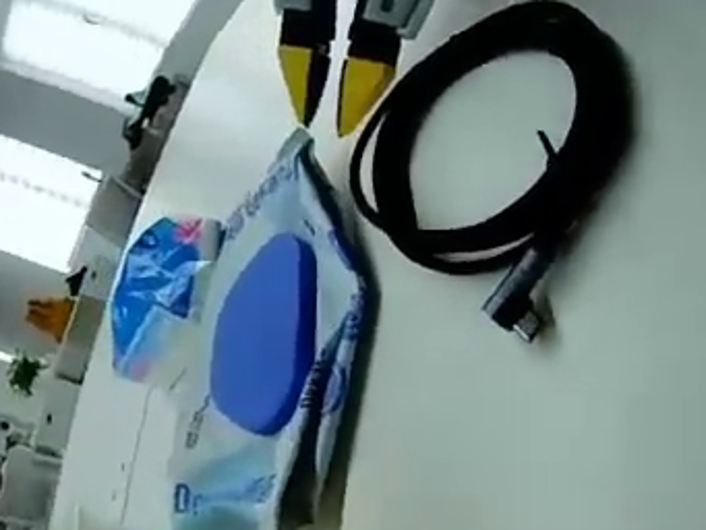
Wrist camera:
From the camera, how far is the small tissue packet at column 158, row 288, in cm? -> 31.6 cm
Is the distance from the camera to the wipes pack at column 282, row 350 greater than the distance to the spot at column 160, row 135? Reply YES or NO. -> NO
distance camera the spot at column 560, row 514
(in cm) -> 9.2 cm
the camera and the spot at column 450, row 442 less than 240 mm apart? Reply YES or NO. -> YES
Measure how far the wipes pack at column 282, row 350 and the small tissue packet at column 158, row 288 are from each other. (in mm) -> 168 mm
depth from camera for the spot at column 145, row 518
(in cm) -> 27.1 cm
